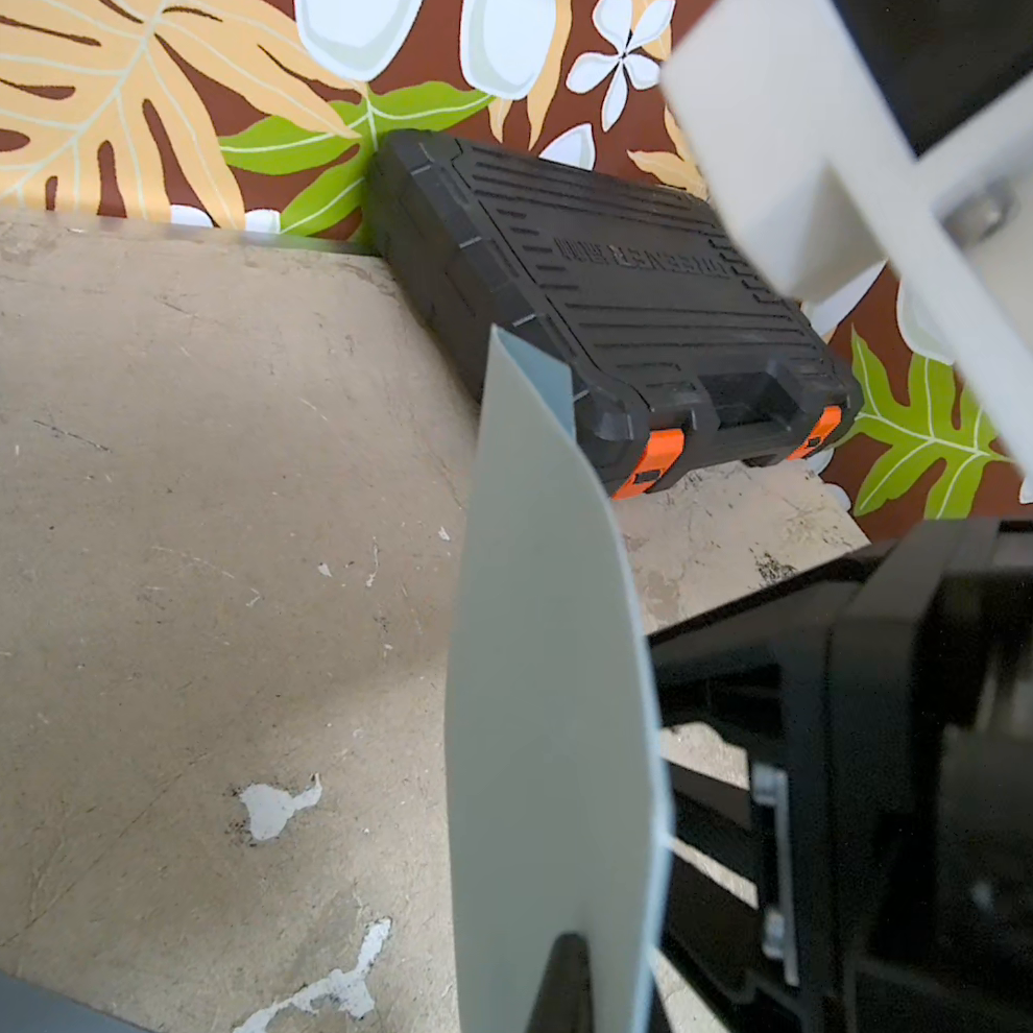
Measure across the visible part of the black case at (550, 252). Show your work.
True span ~ 29.1 cm
Edge pixels: (450, 136), (729, 460)
Apparent span = sqrt((729 - 450)**2 + (460 - 136)**2) = 428 px
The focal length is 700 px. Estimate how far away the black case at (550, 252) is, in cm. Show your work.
Depth = focal length * true span / apparent span = 700 * 29.1 / 428 = 47.6 cm
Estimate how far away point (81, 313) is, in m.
0.354
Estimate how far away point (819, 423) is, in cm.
59.0
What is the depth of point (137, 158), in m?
0.414
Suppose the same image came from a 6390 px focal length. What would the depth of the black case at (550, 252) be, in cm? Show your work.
Depth = focal length * true span / apparent span = 6390 * 29.1 / 428 = 434.5 cm
